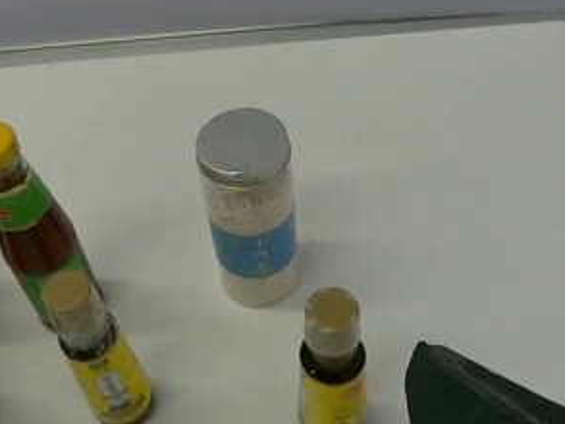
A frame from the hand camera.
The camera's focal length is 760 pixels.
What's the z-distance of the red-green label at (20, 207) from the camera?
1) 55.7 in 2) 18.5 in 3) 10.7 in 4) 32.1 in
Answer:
2
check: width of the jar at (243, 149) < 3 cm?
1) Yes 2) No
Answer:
2
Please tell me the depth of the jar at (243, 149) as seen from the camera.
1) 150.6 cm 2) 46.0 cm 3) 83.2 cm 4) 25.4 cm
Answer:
2
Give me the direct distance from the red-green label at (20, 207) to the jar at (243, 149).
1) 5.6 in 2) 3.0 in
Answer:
1
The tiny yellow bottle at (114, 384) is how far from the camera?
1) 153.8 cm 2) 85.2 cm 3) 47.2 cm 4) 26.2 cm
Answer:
3
